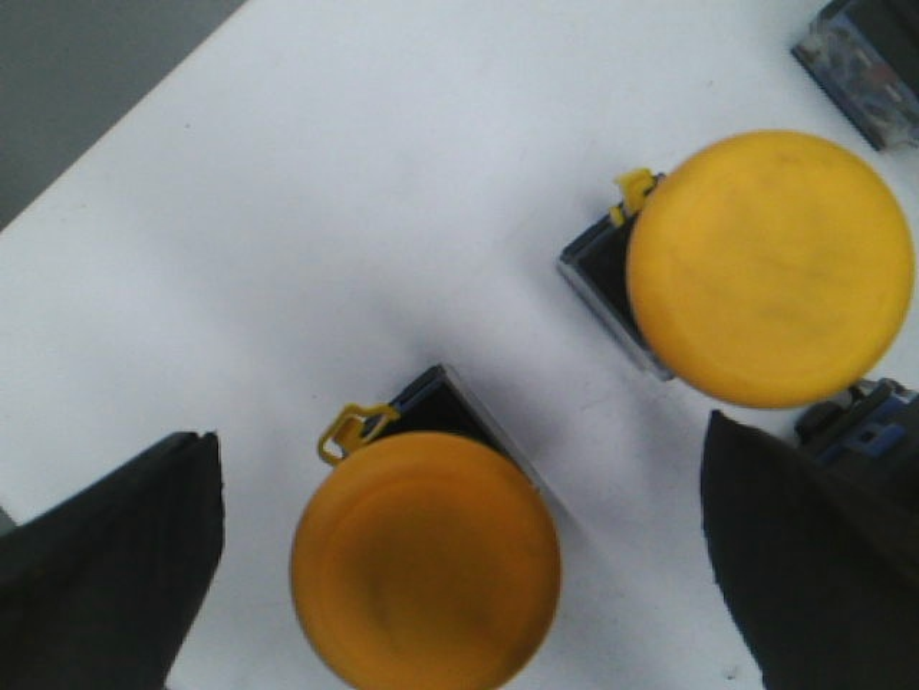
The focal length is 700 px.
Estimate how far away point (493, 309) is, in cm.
16.9
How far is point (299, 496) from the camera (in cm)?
17.0
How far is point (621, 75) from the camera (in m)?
0.167
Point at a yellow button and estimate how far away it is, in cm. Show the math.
Location: (770, 266)
Opposite edges: (770, 131), (770, 406)
Apparent span = 406 − 131 = 275 px
Physical span ≈ 3.7 cm
Depth = focal length × physical span / apparent span = 700 × 3.7 / 275 = 9.4 cm
